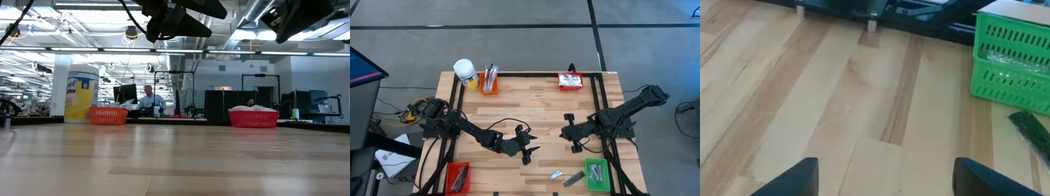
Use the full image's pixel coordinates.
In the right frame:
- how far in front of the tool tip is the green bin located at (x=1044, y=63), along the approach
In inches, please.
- The green bin located at (x=1044, y=63): 13.5 inches.
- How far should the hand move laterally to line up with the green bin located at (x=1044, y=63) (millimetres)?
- Roughly 229 millimetres to the right for the green bin located at (x=1044, y=63).
